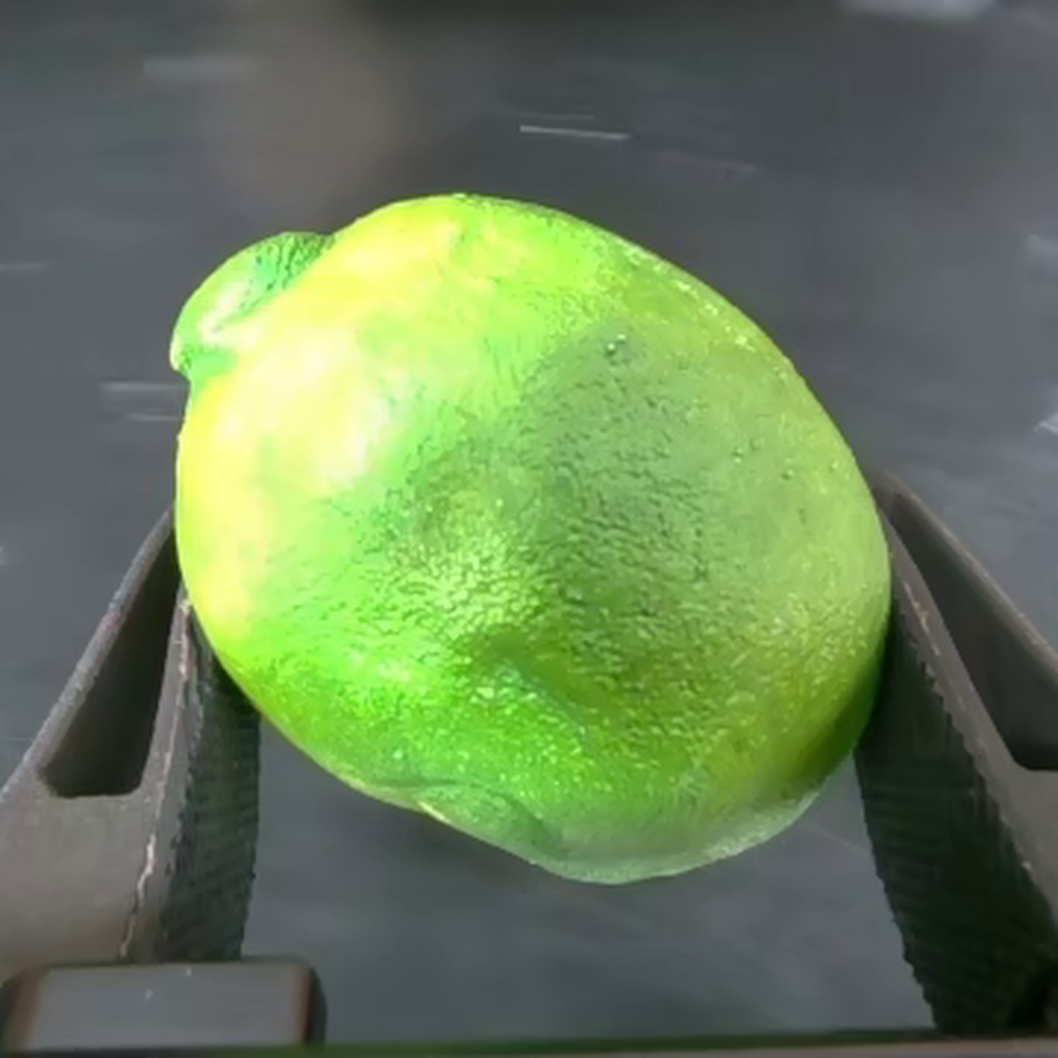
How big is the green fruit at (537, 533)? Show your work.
Physical size ≈ 6.8 cm
Opposite edges: (192, 389), (875, 675)
Apparent size = sqrt((875 - 192)^2 + (675 - 389)^2) = 740 px
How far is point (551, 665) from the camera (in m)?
0.075
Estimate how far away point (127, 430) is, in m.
0.164
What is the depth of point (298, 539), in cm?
7.7
